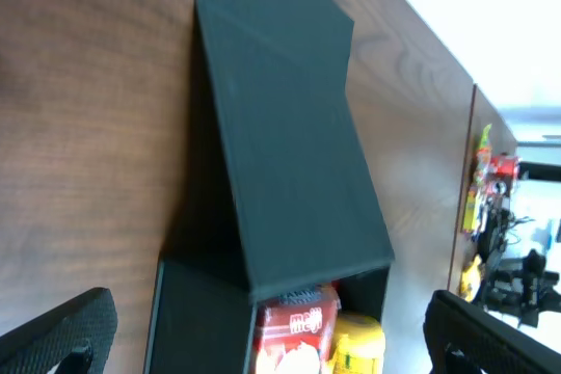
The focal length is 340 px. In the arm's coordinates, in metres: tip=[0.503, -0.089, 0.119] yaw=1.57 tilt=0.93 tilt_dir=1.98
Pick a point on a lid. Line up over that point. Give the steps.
Lid: pixel (286, 156)
Going straight down, the gripper lands at: (77, 231)
Offset right in the image ~ 0.119 m
Offset up in the image ~ 0.038 m
Image right, in the arm's axes = (cos(yaw), sin(yaw)) = (cos(1.57), sin(1.57)) = (0.001, 1.000)
Image up, in the arm's axes = (-sin(yaw), cos(yaw)) = (-1.000, 0.001)
Move = offset right * image right + offset up * image up = 0.119 * (0.001, 1.000) + 0.038 * (-1.000, 0.001) = (-0.038, 0.119) m
New position = tip + move = (0.503, -0.089) + (-0.038, 0.119) = (0.465, 0.030) m
Distance to move = sqrt((-0.038)**2 + 0.119**2) = 0.125 m
Lined up already (within 0.02 m)? 0.125 >= 0.02, so no
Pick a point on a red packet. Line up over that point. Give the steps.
Red packet: pixel (296, 327)
Going straight down, the gripper lands at: (77, 231)
Offset right in the image ~ 0.076 m
Offset up in the image ~ -0.054 m
Image right, in the arm's axes = (cos(yaw), sin(yaw)) = (cos(1.57), sin(1.57)) = (0.001, 1.000)
Image up, in the arm's axes = (-sin(yaw), cos(yaw)) = (-1.000, 0.001)
Move = offset right * image right + offset up * image up = 0.076 * (0.001, 1.000) + (-0.054) * (-1.000, 0.001) = (0.054, 0.076) m
New position = tip + move = (0.503, -0.089) + (0.054, 0.076) = (0.557, -0.013) m
Distance to move = sqrt(0.054**2 + 0.076**2) = 0.093 m
Lined up already (within 0.02 m)? 0.093 >= 0.02, so no
